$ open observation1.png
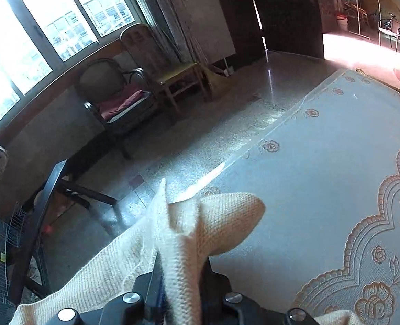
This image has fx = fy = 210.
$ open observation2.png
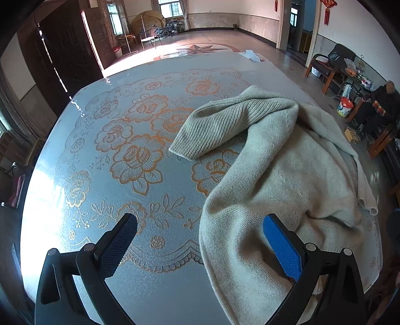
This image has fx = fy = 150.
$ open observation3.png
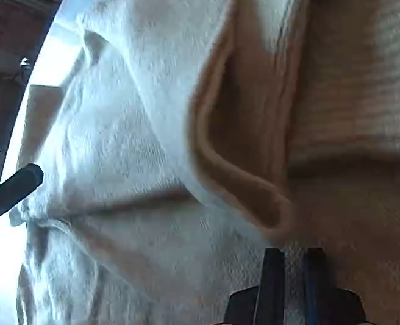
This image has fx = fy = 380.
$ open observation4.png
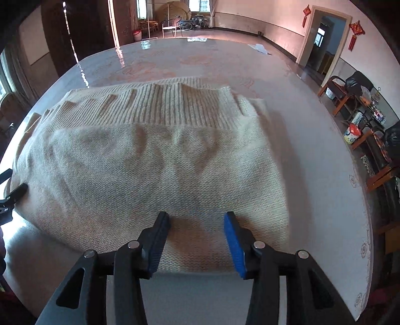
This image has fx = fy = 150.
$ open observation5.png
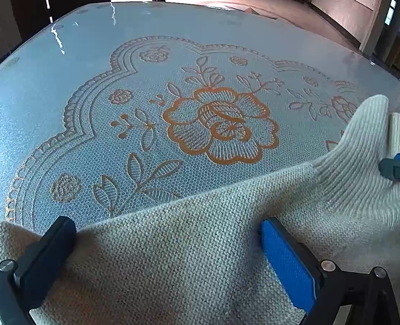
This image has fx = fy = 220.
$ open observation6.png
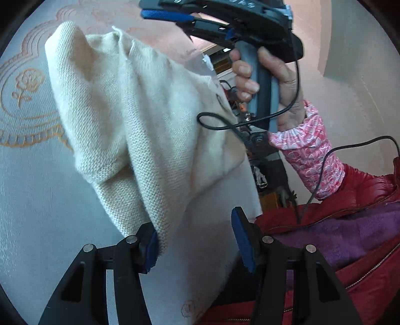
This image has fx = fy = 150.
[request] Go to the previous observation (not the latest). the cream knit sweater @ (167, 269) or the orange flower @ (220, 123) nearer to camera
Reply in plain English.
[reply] Looking at the cream knit sweater @ (167, 269) and the orange flower @ (220, 123), what sits nearer the lens is the cream knit sweater.
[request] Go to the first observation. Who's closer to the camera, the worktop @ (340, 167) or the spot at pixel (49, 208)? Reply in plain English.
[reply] The worktop @ (340, 167) and the spot at pixel (49, 208) differ in depth, and the closer of them is the worktop @ (340, 167).
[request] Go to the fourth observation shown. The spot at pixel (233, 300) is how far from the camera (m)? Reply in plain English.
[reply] From the look of it, the spot at pixel (233, 300) is 0.11 meters from the camera.
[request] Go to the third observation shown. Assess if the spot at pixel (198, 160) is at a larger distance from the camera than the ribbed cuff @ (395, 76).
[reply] yes
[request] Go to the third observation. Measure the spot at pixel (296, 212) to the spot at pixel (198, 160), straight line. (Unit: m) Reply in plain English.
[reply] The actual distance between the spot at pixel (296, 212) and the spot at pixel (198, 160) is close to 0.04 meters.
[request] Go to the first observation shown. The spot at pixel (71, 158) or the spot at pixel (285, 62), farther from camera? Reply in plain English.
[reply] Of the spot at pixel (71, 158) and the spot at pixel (285, 62), the one farther from the camera is the spot at pixel (285, 62).
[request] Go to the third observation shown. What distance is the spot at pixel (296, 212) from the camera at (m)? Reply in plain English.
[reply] The spot at pixel (296, 212) has a depth from the camera of 0.12 meters.
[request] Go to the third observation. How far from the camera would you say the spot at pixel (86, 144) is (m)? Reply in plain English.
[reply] The range from the camera to the spot at pixel (86, 144) is 0.24 meters.
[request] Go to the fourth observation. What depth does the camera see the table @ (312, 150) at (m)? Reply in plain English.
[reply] The range from the camera to the table @ (312, 150) is 0.19 meters.
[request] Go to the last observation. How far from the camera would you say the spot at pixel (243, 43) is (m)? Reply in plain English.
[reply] The camera sees the spot at pixel (243, 43) at a depth of 0.15 meters.
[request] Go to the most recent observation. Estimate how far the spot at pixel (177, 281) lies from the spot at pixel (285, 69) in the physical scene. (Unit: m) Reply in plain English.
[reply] A straight line from the spot at pixel (285, 69) to the spot at pixel (177, 281) would be 0.29 meters long.
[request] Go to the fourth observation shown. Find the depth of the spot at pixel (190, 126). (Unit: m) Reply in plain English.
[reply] The depth at the spot at pixel (190, 126) is 0.18 meters.
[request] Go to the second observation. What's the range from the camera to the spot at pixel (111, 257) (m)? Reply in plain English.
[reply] The range from the camera to the spot at pixel (111, 257) is 0.07 meters.
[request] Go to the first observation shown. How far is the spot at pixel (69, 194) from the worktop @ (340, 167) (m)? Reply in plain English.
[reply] As the crow flies, the spot at pixel (69, 194) to the worktop @ (340, 167) is 1.64 meters.
